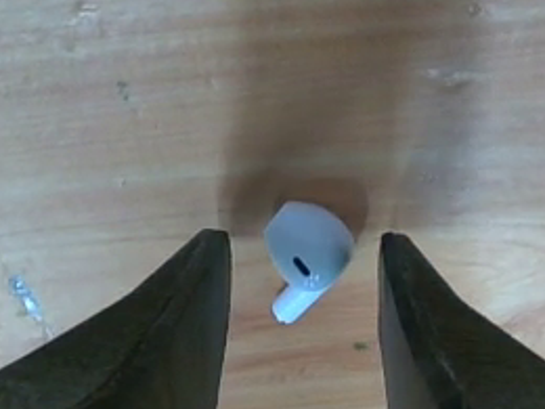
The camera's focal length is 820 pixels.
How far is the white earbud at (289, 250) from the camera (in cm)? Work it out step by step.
Real size ≈ 1.6 cm
Opposite edges: (267, 228), (328, 289)
Apparent size = √((328 - 267)² + (289 - 228)²) = 86 px
Distance from the camera = focal length · real size / apparent size = 820 · 1.6 / 86 = 15.3 cm
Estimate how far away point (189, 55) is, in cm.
13.0
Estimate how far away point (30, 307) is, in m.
0.172
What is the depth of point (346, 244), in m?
0.152
